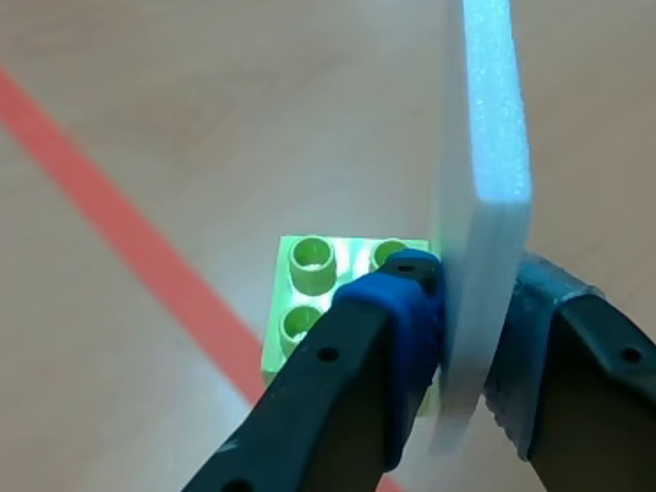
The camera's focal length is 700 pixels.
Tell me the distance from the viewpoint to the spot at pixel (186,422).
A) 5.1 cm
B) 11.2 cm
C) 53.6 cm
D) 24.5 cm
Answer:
D
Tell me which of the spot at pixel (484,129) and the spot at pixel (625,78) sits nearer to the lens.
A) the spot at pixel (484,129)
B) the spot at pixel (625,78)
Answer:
A
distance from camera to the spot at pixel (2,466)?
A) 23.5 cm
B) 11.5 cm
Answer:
A
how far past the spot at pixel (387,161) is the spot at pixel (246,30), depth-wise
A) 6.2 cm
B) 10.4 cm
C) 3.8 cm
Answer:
A
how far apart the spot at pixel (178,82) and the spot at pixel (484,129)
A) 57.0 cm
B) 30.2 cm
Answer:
B
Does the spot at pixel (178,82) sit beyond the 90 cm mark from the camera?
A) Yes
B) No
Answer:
B
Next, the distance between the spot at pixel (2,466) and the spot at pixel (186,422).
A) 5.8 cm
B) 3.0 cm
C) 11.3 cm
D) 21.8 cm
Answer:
A
